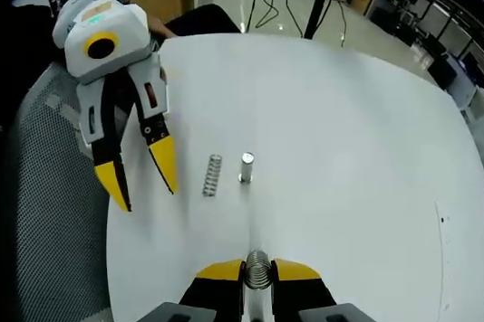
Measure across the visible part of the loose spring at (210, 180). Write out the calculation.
Real span ≈ 5.4 cm
Endpoints: (208, 196), (216, 154)
Span in pixels = sqrt((216 - 208)^2 + (196 - 154)^2) = 43 px
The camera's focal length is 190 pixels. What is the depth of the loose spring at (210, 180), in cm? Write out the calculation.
Depth = focal length * real span / span in pixels = 190 * 5.4 / 43 = 23.9 cm
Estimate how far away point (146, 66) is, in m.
0.129
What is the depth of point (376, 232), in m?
0.222
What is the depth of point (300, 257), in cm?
20.6
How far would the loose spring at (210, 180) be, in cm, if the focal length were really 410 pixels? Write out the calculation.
Depth = focal length * real span / span in pixels = 410 * 5.4 / 43 = 51.5 cm
